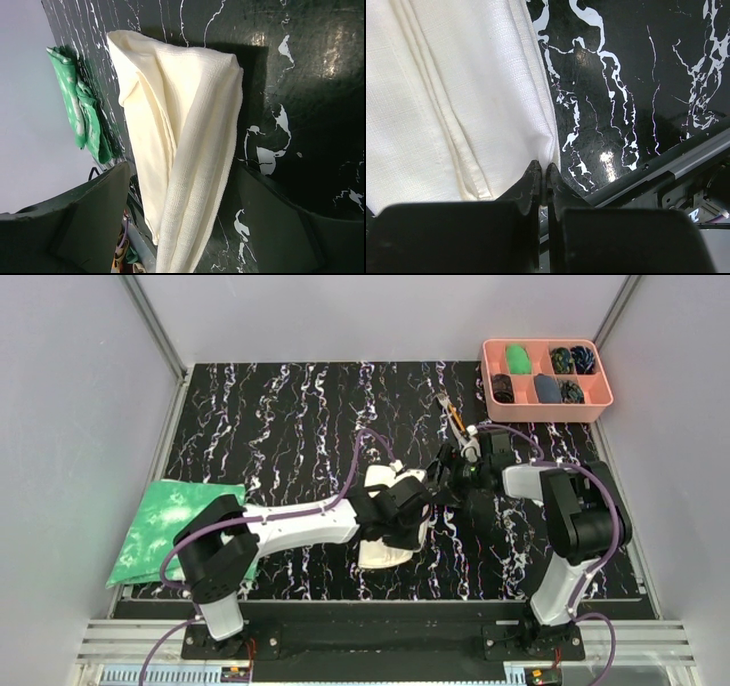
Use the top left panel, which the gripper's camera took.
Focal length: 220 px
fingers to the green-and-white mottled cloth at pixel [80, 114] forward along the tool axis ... 11.3 in
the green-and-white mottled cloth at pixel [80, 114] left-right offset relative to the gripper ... left by 9.1 in
